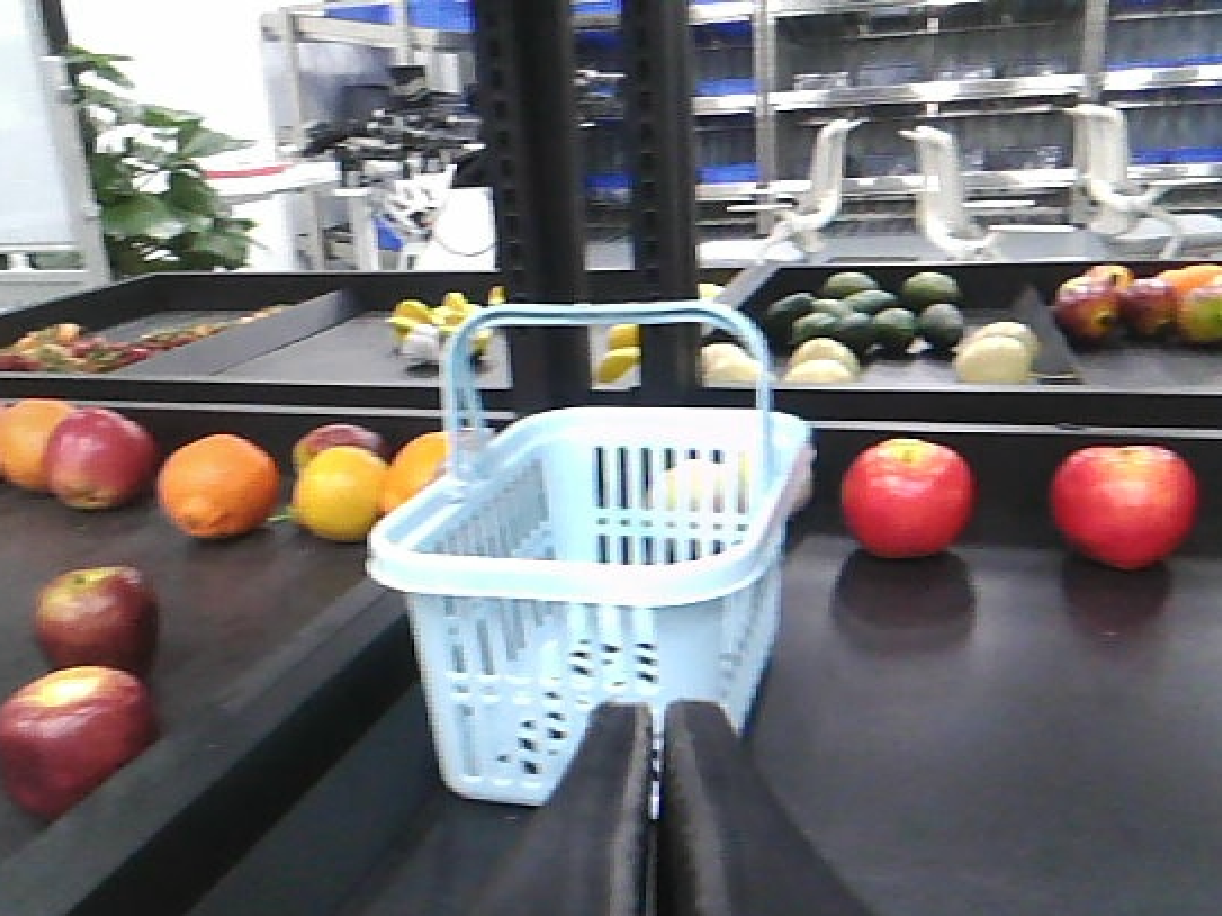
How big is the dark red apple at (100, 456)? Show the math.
True size ≈ 9.5 cm
Edges: (100, 408), (100, 507)
Size in pixels = 507 - 408 = 99 px
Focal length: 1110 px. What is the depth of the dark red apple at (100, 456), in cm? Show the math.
Distance = focal length · true size / size in pixels = 1110 · 9.5 / 99 = 106.5 cm
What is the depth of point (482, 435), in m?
0.67
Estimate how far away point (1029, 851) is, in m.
0.53
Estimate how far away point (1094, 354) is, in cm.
139.6
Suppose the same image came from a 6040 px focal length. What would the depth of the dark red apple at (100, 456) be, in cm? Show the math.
Distance = focal length · true size / size in pixels = 6040 · 9.5 / 99 = 579.6 cm
